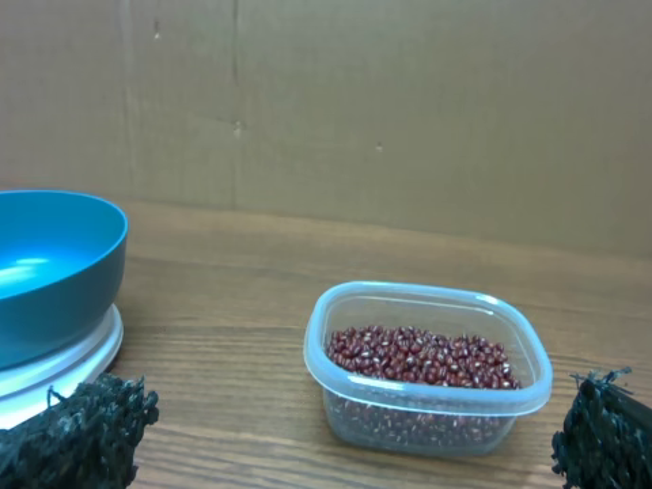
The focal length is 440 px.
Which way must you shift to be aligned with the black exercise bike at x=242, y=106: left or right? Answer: Not in the image
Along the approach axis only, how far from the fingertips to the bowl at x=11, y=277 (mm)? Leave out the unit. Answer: 234
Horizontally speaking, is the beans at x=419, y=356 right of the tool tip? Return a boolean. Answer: True
